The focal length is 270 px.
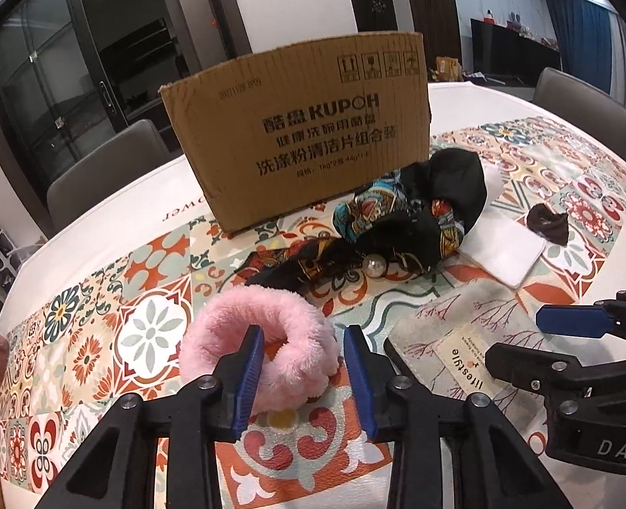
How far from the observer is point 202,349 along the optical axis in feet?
0.388

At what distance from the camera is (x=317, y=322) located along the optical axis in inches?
4.70

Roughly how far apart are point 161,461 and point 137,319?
13.0 centimetres

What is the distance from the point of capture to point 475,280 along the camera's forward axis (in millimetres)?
139

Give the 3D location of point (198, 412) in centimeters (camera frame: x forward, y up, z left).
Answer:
(6.0, -4.4, 3.2)

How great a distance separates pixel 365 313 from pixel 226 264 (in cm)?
12.8

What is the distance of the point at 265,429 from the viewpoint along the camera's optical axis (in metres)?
0.127

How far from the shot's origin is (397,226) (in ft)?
0.505

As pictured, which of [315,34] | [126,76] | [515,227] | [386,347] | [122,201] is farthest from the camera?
[126,76]

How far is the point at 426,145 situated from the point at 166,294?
296 mm

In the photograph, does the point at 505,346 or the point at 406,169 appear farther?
the point at 406,169

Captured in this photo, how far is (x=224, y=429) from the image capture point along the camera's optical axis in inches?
2.38

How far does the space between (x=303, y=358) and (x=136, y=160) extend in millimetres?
614

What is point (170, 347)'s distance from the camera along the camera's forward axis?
0.578ft

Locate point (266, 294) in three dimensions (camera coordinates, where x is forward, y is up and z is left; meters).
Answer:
(0.130, -0.020, 0.023)

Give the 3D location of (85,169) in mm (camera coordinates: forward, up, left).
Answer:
(448, 215, 547)

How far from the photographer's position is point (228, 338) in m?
0.130

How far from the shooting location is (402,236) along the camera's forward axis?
164 millimetres

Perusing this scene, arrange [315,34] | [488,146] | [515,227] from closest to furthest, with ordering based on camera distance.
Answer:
1. [515,227]
2. [488,146]
3. [315,34]

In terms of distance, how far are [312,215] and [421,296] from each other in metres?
0.129

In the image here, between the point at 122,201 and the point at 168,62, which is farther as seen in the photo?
the point at 168,62

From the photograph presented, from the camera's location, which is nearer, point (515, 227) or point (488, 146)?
point (515, 227)

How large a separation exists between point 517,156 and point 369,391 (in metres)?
0.383
